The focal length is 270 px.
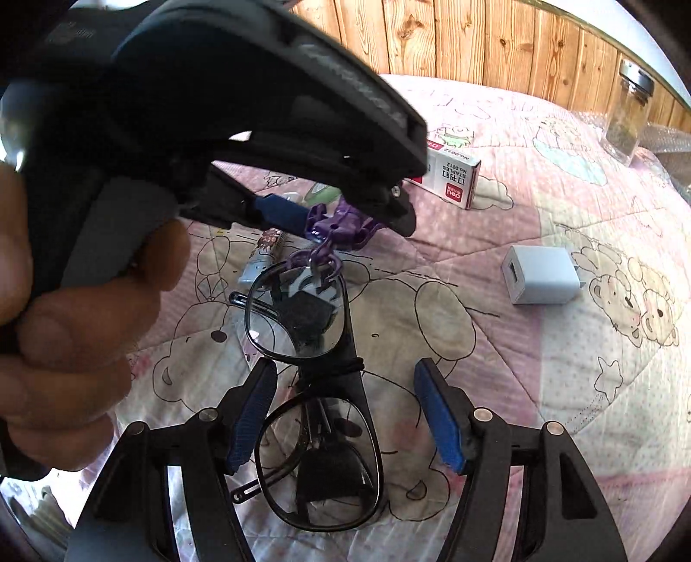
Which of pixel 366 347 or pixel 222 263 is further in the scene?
pixel 222 263

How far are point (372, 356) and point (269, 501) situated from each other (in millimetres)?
84

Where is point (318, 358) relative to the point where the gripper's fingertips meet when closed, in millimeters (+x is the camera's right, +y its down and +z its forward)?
(-12, -11, -25)

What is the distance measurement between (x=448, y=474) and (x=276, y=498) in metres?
0.08

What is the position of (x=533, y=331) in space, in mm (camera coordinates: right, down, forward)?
(102, 21, 117)

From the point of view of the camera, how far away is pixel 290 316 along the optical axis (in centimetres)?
12.5

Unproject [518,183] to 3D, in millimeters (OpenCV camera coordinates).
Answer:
(148, -94, 179)

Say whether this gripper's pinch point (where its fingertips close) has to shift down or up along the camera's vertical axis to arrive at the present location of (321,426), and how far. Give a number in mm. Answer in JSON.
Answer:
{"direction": "down", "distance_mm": 23}

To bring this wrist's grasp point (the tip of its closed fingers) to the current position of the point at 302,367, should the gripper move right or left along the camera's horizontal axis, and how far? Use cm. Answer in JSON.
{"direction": "left", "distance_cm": 1.8}

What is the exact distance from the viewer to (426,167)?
0.07 m

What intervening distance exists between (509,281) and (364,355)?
0.302 feet

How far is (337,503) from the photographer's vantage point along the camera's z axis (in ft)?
0.30

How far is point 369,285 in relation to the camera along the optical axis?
0.15 m

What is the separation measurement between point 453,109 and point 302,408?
36.8 cm

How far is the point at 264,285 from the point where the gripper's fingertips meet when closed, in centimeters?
5.8

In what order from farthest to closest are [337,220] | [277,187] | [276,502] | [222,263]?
[277,187] > [222,263] > [337,220] > [276,502]

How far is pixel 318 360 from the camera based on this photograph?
104mm

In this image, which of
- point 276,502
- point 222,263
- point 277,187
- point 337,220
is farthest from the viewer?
point 277,187

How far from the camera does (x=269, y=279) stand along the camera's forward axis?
13.0 centimetres

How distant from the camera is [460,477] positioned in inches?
3.48

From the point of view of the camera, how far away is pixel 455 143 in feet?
0.72

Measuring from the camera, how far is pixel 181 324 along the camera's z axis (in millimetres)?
151

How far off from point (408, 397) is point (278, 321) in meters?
0.07

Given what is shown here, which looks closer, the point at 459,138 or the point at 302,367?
the point at 302,367

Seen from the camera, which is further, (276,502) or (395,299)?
(395,299)

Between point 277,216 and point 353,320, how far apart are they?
7.0 centimetres

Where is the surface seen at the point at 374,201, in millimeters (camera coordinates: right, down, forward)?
(11, -34, 94)
